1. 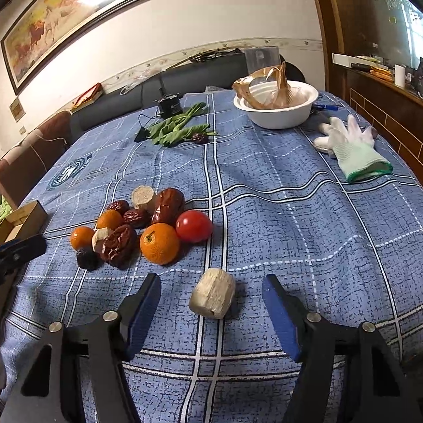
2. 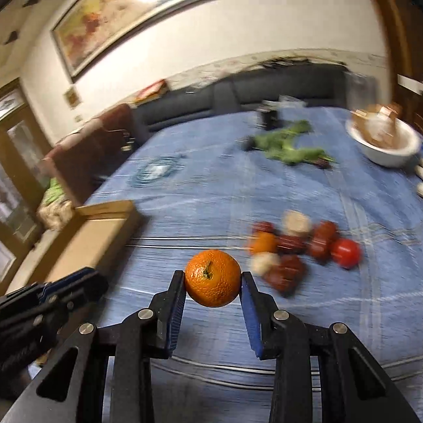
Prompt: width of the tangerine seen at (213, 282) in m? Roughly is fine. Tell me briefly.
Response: The tangerine seen at (213, 282) has a width of 0.03 m.

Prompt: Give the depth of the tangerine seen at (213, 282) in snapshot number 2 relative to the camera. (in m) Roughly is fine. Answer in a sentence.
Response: From where the picture was taken, the tangerine seen at (213, 282) in snapshot number 2 is about 0.11 m away.

